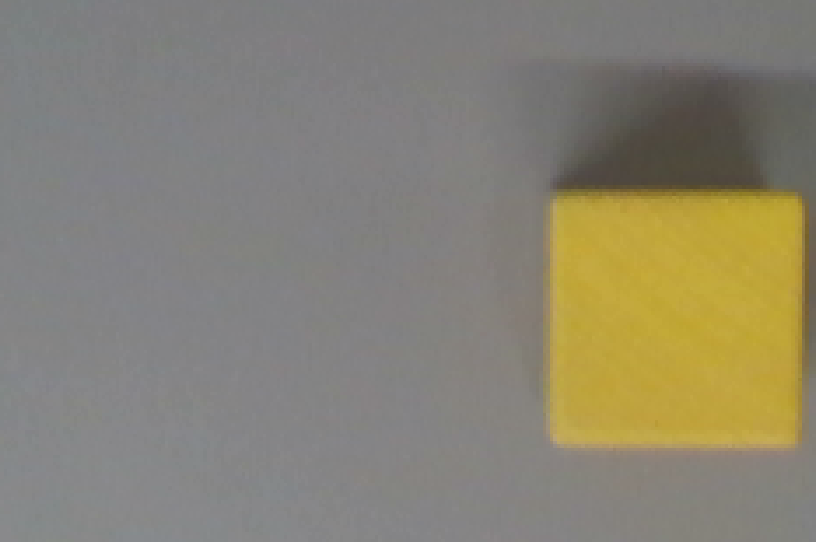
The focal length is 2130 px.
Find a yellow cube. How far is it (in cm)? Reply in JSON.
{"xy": [674, 333], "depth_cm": 36.9}
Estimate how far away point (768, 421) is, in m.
0.37
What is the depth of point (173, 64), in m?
0.41
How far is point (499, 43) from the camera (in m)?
0.41
